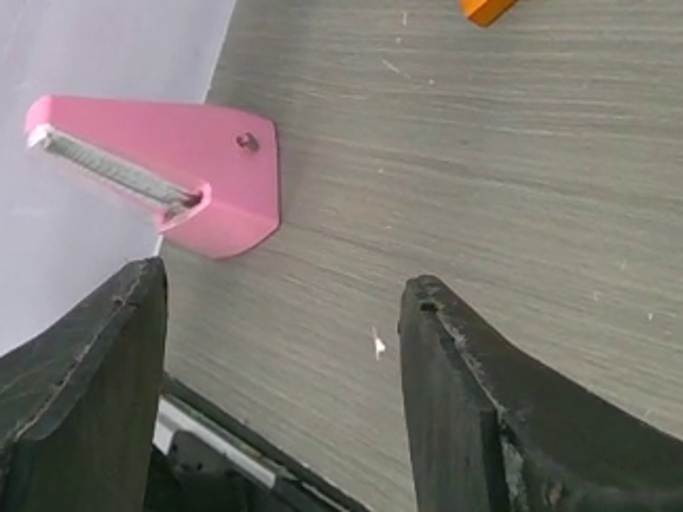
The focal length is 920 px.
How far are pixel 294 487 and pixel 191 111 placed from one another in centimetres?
29.9

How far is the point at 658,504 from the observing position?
0.152ft

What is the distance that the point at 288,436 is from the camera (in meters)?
0.678

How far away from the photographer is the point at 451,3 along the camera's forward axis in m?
0.648

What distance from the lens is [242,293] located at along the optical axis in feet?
2.483

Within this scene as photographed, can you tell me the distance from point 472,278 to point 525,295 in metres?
0.043

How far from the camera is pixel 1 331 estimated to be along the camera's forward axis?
0.872 m

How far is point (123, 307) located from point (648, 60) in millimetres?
463

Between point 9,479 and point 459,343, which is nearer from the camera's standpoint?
point 9,479

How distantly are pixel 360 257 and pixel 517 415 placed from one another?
57.4 cm

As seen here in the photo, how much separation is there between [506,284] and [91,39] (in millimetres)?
509

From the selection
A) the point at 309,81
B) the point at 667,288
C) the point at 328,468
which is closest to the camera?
the point at 667,288

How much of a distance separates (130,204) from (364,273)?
0.204 m

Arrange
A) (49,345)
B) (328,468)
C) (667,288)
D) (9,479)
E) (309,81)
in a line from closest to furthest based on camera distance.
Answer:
1. (9,479)
2. (49,345)
3. (667,288)
4. (328,468)
5. (309,81)

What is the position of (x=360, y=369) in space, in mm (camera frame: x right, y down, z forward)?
(12, 77, 639)

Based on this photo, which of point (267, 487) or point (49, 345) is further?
point (267, 487)

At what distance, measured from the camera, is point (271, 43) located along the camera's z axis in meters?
0.806

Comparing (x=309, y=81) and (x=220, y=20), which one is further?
(x=220, y=20)

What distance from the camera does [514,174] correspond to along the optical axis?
22.67 inches

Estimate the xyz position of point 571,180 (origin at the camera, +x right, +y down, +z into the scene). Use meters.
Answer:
(0.135, -0.045, 0.543)

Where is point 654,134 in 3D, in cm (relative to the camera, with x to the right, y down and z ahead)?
(17.2, -6.8, 50.8)

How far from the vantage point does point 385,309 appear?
632 millimetres

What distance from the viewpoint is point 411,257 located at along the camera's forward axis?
0.624 m
